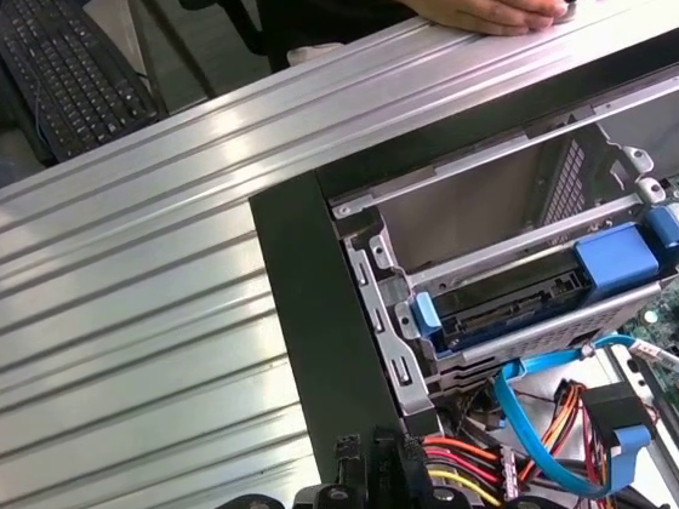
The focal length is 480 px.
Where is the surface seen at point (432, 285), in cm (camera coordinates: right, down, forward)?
(4.3, 1.4, 22.0)

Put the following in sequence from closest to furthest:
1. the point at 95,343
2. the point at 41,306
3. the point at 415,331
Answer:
the point at 415,331, the point at 95,343, the point at 41,306

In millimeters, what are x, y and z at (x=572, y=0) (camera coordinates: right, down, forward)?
(215, -233, 441)

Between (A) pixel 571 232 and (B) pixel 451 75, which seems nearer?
(A) pixel 571 232

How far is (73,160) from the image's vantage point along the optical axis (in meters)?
0.534

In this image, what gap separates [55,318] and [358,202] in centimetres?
37.2

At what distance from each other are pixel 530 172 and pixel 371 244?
0.130m

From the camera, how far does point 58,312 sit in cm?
46.2

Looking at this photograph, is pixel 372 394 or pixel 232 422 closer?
pixel 372 394

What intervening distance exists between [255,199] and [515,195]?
0.177 m

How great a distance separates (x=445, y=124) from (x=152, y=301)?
0.324m

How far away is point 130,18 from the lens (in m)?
0.777

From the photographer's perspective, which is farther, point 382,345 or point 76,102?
point 76,102

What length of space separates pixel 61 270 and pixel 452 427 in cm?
40.9

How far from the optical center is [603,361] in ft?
1.069

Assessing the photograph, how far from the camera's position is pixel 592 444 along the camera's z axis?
0.245 m

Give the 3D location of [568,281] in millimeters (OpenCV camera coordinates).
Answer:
(99, 12, 206)

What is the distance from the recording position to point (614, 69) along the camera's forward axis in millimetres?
219

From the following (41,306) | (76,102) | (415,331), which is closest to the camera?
(415,331)

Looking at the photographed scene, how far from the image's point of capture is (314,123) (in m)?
0.475

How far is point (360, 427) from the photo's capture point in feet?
0.598

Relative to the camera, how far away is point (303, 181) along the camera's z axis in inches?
9.13

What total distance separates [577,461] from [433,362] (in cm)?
12.1
